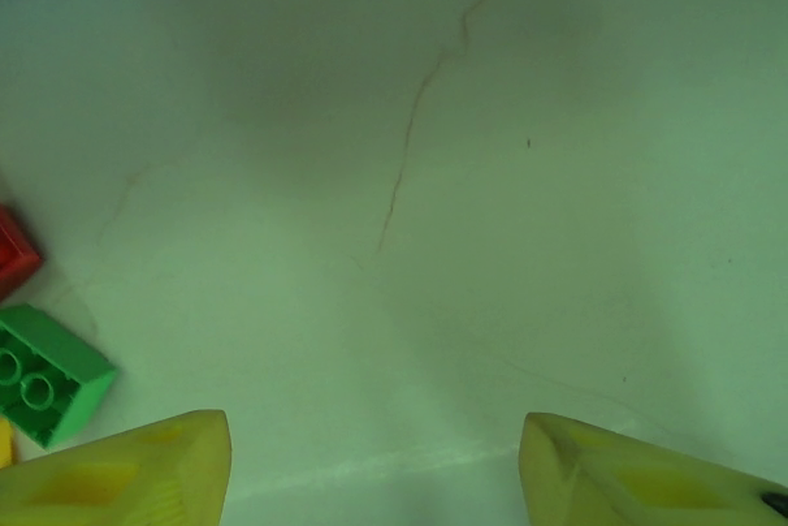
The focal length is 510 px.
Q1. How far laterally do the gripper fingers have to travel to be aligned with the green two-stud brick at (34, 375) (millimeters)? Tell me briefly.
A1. 127 millimeters left or so.

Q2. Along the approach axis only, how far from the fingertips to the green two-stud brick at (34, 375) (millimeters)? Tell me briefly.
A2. 78 millimeters.

